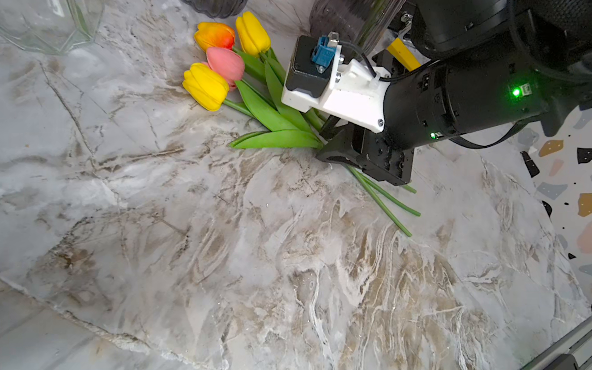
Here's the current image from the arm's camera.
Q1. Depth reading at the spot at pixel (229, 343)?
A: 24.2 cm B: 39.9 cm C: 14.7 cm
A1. A

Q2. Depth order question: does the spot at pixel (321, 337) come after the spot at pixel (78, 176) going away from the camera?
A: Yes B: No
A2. A

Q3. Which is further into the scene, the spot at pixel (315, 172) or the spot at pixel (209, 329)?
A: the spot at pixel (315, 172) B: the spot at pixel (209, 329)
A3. A

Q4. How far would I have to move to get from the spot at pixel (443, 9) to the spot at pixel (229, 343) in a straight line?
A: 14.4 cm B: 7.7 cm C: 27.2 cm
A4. C

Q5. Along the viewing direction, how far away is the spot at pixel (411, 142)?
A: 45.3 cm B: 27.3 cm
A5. B

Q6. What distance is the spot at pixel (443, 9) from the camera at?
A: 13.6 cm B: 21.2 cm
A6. B

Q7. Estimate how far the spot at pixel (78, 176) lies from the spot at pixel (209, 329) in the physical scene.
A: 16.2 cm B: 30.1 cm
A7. A

